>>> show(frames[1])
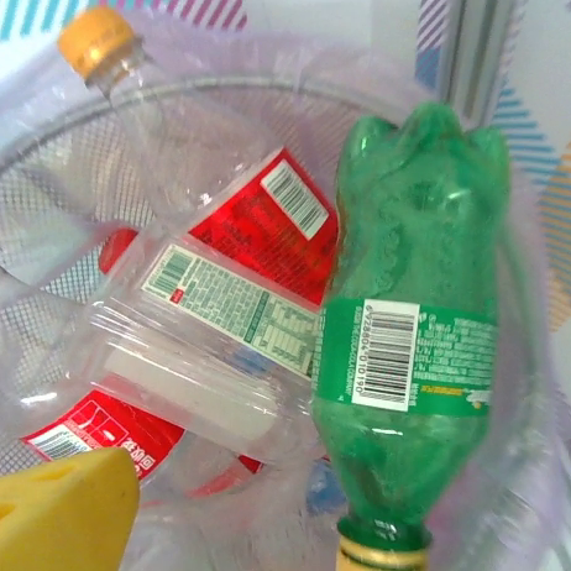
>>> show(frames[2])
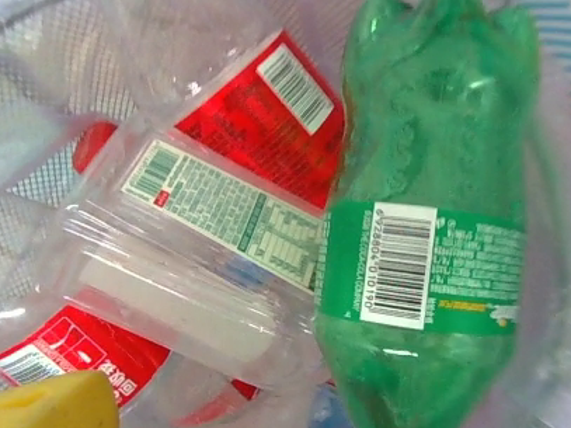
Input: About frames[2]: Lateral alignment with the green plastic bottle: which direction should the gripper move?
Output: right
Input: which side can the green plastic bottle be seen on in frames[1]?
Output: right
